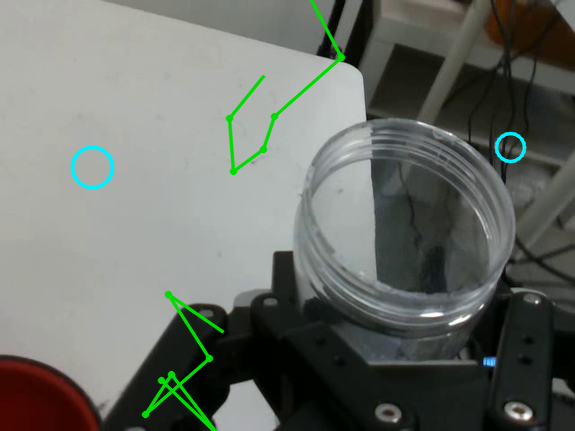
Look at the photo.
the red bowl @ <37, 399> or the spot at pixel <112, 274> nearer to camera the red bowl @ <37, 399>
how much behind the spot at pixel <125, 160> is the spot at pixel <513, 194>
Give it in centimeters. 93.4 cm
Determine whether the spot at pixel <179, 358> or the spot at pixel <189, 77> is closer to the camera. the spot at pixel <179, 358>
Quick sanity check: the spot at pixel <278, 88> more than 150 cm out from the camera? no
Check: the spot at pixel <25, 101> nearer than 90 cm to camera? yes
